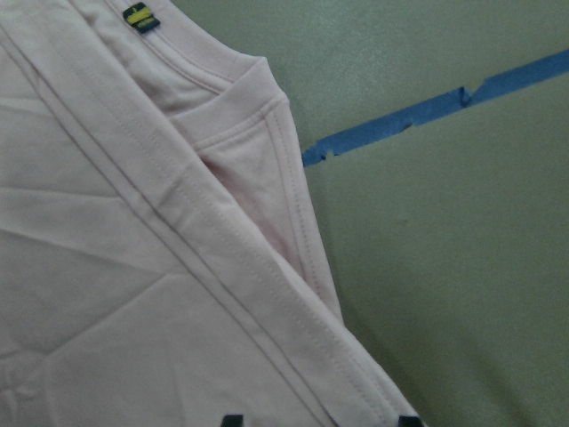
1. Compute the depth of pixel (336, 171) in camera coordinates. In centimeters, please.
18.0 cm
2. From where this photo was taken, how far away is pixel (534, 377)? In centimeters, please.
15.8 cm
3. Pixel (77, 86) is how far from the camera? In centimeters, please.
19.1 cm
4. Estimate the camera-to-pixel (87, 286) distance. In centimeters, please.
17.5 cm
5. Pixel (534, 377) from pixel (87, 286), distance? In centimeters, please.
18.4 cm
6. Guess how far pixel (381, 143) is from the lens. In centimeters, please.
18.1 cm
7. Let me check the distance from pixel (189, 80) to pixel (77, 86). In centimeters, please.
5.3 cm
